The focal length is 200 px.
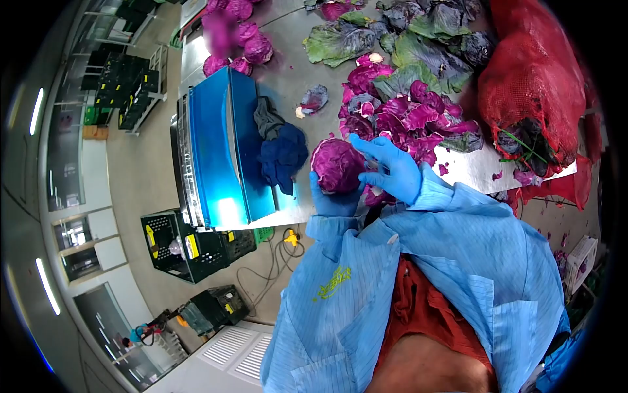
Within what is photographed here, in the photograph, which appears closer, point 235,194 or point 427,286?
point 427,286

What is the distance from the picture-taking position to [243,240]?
120.5cm

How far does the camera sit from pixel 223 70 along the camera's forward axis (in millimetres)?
479

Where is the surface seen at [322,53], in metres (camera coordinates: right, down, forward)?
(0.048, -0.461, 0.521)

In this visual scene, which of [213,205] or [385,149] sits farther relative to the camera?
[213,205]

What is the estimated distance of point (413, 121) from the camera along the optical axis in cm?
42.9

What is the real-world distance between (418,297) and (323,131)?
52.0 cm

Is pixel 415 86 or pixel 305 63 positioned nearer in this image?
pixel 415 86

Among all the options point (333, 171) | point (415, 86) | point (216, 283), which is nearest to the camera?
point (333, 171)

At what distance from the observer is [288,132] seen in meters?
0.561

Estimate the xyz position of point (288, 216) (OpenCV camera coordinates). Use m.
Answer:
(-0.062, 0.062, 0.655)

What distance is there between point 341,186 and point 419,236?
7.52 inches

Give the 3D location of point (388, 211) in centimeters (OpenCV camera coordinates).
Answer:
(17.2, 3.0, 40.3)

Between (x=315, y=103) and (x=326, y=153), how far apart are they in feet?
0.921

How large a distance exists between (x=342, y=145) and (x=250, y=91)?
0.436 meters

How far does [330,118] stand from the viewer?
1.868 ft

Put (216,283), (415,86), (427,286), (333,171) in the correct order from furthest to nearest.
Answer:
1. (216,283)
2. (415,86)
3. (333,171)
4. (427,286)

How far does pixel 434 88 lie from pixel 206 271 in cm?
120.8

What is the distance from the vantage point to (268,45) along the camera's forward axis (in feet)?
1.667

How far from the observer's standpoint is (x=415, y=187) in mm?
289

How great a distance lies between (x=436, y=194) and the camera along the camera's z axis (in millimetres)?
282

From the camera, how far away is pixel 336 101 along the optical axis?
1.806ft

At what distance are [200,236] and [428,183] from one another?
3.273 feet
